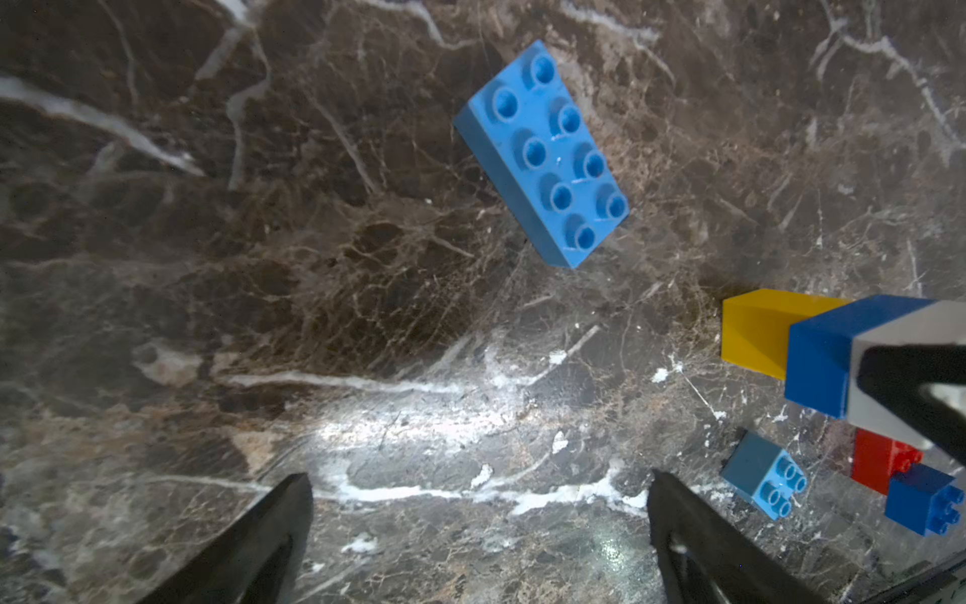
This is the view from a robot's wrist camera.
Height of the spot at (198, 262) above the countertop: 0.00 m
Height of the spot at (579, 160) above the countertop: 0.02 m
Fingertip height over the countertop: 0.04 m
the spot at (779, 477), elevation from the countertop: 0.02 m
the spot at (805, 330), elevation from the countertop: 0.04 m
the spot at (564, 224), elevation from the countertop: 0.02 m
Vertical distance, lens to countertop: 0.12 m
